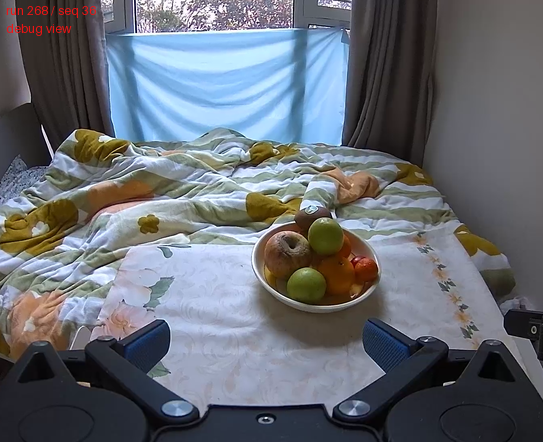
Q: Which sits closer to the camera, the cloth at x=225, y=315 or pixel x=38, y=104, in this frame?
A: Closer: the cloth at x=225, y=315
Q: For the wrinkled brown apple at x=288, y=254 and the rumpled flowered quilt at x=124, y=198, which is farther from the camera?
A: Farther: the rumpled flowered quilt
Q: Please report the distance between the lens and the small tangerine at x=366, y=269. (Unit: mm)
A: It's 409 millimetres away.
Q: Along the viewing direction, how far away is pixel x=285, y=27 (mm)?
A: Roughly 1328 millimetres.
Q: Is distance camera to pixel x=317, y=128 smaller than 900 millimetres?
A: No.
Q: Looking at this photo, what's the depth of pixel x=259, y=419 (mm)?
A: 54 millimetres or so.
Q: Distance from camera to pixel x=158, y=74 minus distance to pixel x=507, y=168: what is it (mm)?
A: Approximately 582 millimetres.
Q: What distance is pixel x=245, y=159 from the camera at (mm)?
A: 1217 millimetres or so.
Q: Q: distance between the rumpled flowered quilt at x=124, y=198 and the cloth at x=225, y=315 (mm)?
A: Estimated: 707 millimetres.
